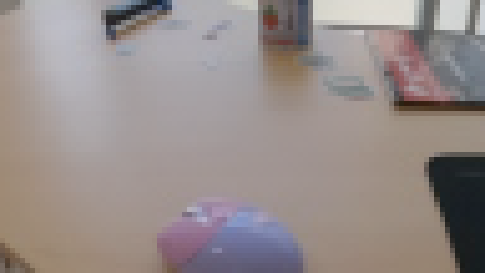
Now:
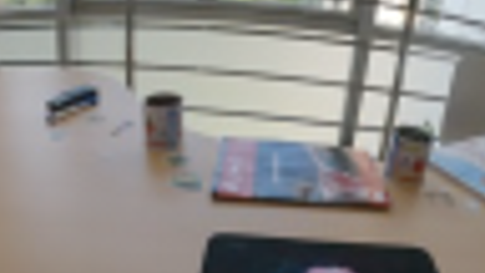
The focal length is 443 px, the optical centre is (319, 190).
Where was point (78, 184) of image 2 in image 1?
[181, 105]
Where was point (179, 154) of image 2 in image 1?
[315, 53]
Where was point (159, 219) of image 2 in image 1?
[335, 142]
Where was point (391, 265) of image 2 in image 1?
out of view
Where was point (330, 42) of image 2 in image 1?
out of view
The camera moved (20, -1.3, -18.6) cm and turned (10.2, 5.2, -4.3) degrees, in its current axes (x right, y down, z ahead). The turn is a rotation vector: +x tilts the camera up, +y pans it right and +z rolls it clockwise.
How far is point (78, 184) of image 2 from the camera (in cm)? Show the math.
Same point in image 1: (181, 105)
Lens distortion: too large to triangulate
Estimated depth ≈ 62.6 cm
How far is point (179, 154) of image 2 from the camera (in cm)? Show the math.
Same point in image 1: (315, 53)
Lens distortion: too large to triangulate
Estimated depth ≈ 75.4 cm
